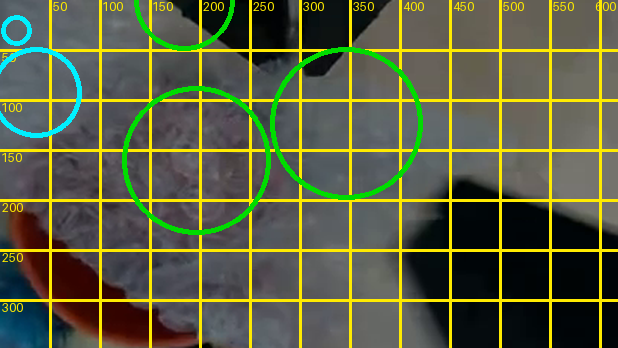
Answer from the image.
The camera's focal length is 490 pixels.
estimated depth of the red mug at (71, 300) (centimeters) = 16.9
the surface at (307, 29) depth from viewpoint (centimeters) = 7.9
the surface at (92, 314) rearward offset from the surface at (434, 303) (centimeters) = 7.8
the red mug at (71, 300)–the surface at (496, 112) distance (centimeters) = 22.3
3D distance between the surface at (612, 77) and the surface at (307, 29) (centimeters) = 26.0
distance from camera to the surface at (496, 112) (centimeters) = 26.8
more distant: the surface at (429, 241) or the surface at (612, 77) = surface at (612, 77)
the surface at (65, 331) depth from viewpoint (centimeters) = 24.6
